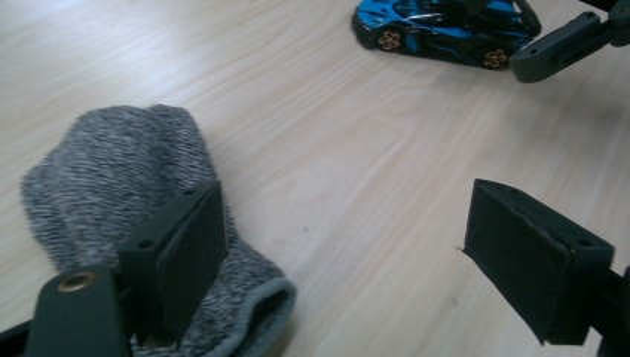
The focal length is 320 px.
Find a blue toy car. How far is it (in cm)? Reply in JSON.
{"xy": [471, 33], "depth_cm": 25.6}
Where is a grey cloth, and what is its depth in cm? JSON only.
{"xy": [130, 158], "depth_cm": 15.0}
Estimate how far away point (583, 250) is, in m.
0.062
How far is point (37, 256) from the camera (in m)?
0.161
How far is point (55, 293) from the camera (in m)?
0.060
